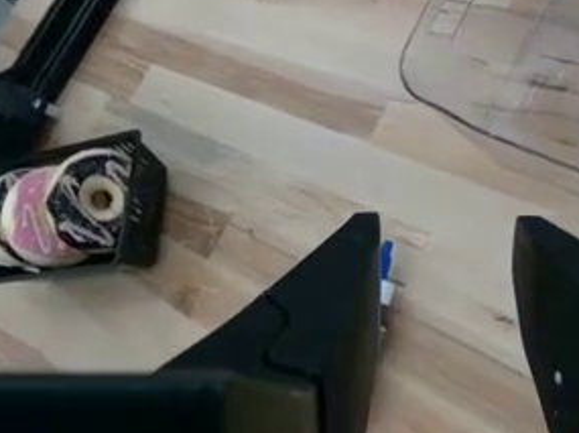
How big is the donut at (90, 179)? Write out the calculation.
Real size ≈ 8.0 cm
Edges: (79, 249), (94, 149)
Size in pixels = √((94 - 79)² + (249 - 149)²) = 101 px
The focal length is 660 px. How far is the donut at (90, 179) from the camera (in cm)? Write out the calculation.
Depth = focal length · real size / size in pixels = 660 · 8.0 / 101 = 52.3 cm
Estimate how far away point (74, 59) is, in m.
0.696
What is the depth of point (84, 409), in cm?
3.5
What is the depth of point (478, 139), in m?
0.464
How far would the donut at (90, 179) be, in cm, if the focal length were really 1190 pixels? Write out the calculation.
Depth = focal length · real size / size in pixels = 1190 · 8.0 / 101 = 94.3 cm
